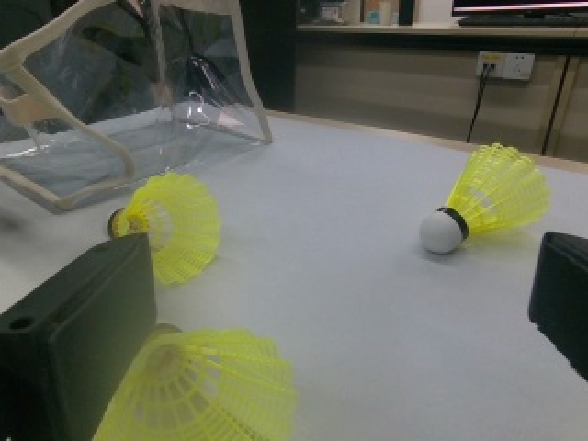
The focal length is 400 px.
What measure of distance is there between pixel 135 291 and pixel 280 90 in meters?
1.515

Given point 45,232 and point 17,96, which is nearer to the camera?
point 17,96

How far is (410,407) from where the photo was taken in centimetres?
16.1

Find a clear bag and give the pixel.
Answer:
[101,101]

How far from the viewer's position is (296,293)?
0.750 feet

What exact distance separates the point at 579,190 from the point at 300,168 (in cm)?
25.0

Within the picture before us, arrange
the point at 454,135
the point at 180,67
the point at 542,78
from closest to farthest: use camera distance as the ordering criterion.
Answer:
the point at 180,67
the point at 542,78
the point at 454,135

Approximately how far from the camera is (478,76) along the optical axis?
4.946ft

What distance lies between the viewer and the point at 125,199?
0.351 m

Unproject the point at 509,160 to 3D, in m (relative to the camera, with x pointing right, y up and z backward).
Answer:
(0.140, 0.039, -0.254)

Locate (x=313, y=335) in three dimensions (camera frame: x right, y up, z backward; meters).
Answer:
(0.010, -0.057, -0.199)

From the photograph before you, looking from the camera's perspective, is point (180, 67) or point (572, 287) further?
point (180, 67)

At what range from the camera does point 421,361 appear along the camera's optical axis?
0.181 meters

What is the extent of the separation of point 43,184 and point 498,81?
1.575 metres

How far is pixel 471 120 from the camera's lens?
1.592 metres

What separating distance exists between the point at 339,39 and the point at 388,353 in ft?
6.261

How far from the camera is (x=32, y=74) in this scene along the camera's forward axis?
0.836 feet

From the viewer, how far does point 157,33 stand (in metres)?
0.375
